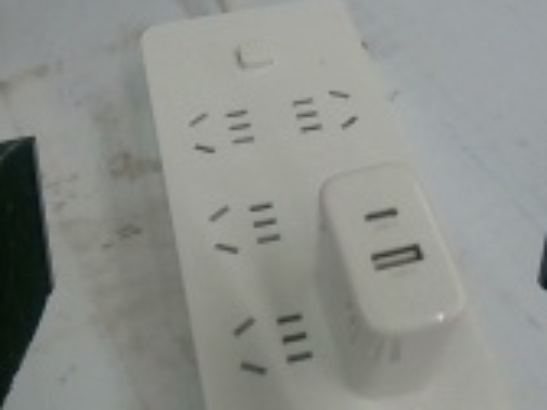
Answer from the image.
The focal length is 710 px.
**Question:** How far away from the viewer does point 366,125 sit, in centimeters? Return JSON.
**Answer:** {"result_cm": 26}

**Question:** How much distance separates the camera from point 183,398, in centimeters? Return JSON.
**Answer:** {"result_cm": 23}

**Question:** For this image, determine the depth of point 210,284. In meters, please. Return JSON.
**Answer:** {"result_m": 0.22}

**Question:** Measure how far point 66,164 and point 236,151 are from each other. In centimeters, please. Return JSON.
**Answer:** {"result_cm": 8}

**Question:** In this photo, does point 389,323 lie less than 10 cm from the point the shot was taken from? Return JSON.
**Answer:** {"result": false}

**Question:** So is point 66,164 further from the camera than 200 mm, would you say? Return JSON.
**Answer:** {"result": true}

